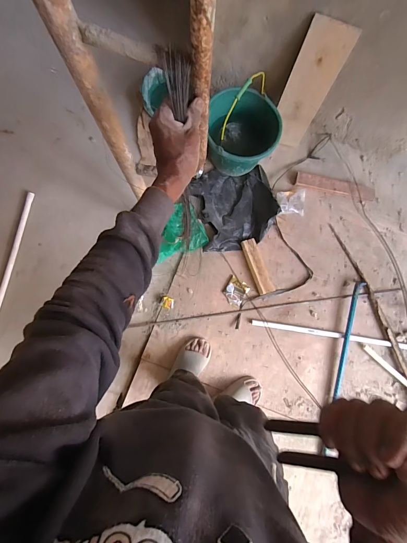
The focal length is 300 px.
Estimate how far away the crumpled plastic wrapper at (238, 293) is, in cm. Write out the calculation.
Edge pixels: (243, 282), (229, 303)
Actual size ≈ 11.1 cm
Size in pixels = √((243 - 229)² + (303 - 282)²) = 25 px
Depth = focal length · actual size / size in pixels = 300 · 11.1 / 25 = 133.2 cm
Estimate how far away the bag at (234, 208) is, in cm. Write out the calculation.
Edge pixels: (190, 194), (273, 194)
Actual size ≈ 35.3 cm
Size in pixels = 273 - 190 = 83 px
Depth = focal length · actual size / size in pixels = 300 · 35.3 / 83 = 127.6 cm
